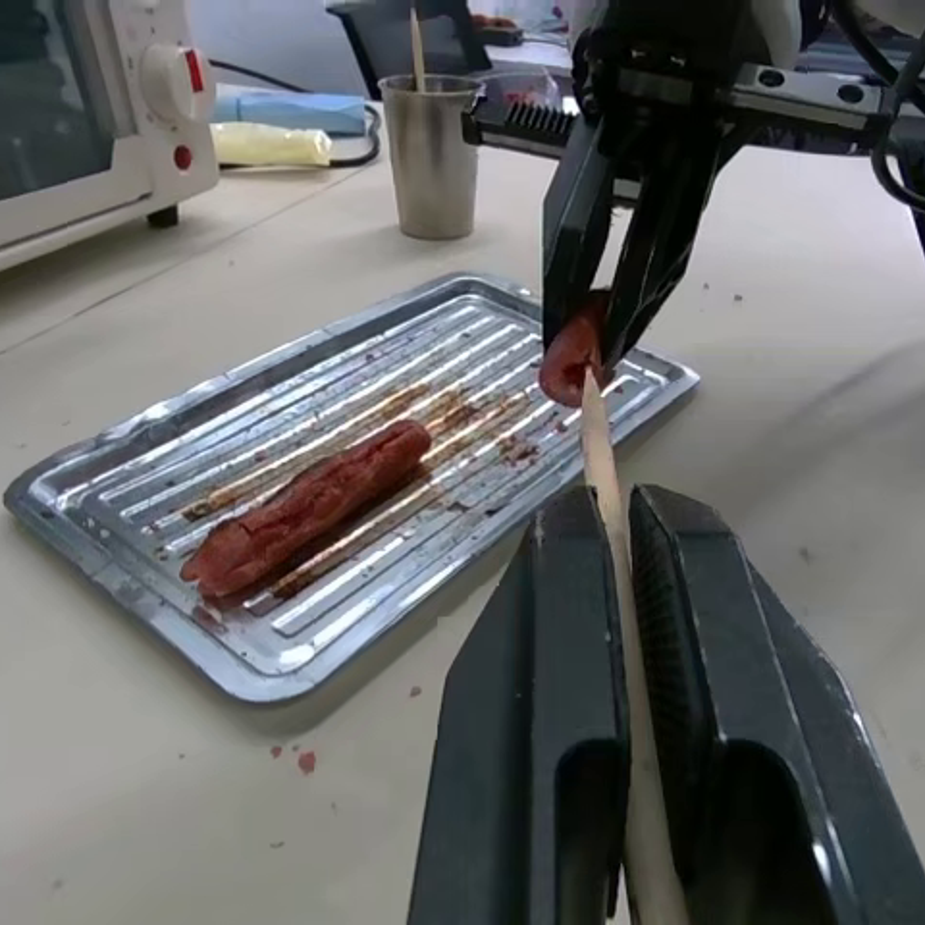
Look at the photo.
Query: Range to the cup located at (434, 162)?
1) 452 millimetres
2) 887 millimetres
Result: 1
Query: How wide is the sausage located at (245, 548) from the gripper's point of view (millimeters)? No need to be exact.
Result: 19 millimetres
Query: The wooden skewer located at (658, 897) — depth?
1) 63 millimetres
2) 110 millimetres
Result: 1
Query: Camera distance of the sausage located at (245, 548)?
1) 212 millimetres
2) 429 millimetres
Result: 1
